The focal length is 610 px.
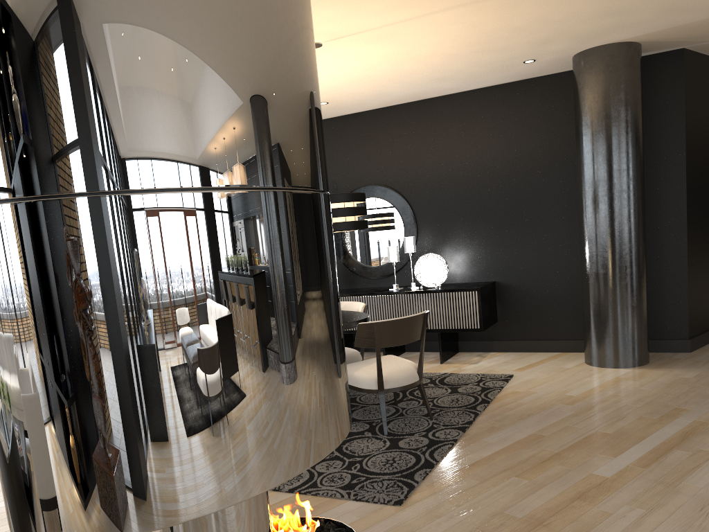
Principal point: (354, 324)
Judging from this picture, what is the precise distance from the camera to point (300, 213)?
130cm

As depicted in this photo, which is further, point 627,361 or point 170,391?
point 627,361

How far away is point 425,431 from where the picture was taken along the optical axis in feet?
13.7

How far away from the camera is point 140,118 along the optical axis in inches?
40.2

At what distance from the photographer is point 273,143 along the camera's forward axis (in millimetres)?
1217

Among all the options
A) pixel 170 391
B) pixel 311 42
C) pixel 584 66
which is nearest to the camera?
pixel 170 391

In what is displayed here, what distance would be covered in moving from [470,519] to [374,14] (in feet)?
10.0

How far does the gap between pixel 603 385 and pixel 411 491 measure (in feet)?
7.93

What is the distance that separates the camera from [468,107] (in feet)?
20.6

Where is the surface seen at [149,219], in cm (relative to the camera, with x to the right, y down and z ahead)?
(-35, -18, 104)

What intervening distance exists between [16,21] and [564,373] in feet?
17.0

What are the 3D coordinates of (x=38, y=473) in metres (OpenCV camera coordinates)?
(-0.54, 0.26, 1.05)

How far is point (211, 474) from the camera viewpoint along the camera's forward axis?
1131 mm

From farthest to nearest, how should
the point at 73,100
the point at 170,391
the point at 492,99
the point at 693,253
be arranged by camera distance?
the point at 492,99
the point at 693,253
the point at 170,391
the point at 73,100

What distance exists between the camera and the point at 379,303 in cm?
645

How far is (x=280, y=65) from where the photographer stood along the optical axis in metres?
1.24

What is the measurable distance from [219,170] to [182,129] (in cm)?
9

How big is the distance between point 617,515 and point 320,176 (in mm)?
2254

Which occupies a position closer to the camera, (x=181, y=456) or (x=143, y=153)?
(x=143, y=153)

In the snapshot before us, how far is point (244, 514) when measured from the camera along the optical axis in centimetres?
139

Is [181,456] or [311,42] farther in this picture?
[311,42]

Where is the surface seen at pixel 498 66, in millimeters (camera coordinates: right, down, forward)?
(1277, -2285, 5408)

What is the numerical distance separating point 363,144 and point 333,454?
13.5 ft
